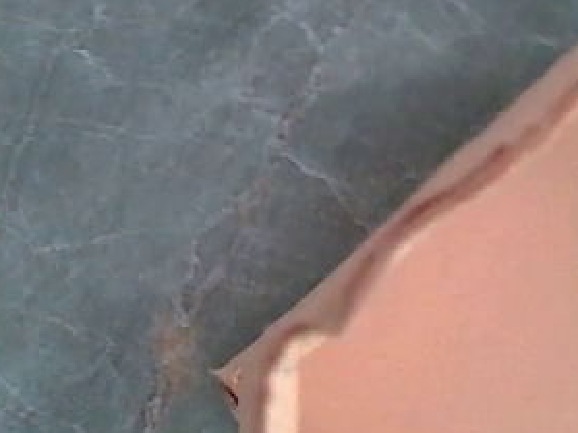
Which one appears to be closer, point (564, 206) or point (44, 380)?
point (44, 380)

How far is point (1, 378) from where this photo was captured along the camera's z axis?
20.4 cm

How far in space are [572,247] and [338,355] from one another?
2.88 inches

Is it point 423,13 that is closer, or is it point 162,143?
point 162,143

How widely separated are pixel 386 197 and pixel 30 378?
10.8cm

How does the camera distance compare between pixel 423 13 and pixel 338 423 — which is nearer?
pixel 338 423

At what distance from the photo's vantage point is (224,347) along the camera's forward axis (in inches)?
8.52

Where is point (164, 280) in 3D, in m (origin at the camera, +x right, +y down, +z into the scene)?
(-0.033, 0.017, 0.216)

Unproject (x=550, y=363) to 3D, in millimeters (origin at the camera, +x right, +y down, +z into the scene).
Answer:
(72, 40, 226)

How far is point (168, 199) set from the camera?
0.22m

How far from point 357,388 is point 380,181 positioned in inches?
2.29

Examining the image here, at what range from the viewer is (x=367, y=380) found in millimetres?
216

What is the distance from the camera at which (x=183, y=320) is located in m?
0.21

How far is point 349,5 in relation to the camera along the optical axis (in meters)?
0.24

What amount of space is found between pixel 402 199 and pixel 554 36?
72 mm

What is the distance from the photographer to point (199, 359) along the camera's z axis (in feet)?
0.70

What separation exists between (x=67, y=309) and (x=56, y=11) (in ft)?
0.27

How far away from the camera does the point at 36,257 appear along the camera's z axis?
8.25 inches

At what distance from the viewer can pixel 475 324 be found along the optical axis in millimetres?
223

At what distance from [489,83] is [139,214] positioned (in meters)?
0.11

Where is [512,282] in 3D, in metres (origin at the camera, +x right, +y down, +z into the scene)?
(0.061, 0.018, 0.226)
